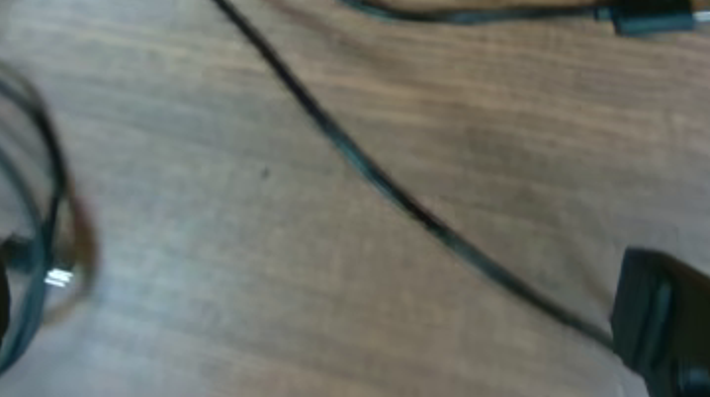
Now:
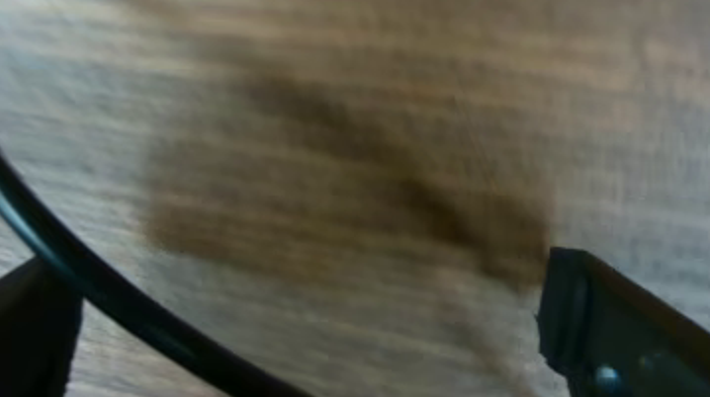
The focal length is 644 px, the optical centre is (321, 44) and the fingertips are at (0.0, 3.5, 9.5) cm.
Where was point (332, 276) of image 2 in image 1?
[473, 238]
